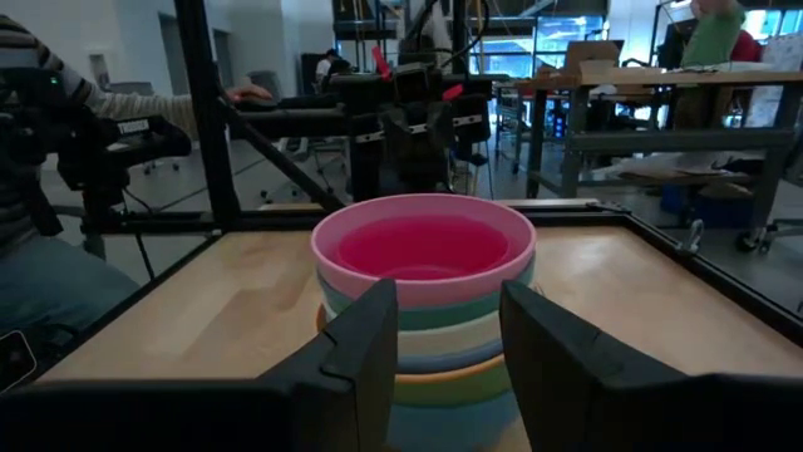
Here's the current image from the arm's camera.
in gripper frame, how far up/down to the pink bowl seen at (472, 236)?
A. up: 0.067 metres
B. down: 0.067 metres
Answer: B. down: 0.067 metres
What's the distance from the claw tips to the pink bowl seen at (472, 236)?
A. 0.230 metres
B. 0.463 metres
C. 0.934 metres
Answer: A. 0.230 metres
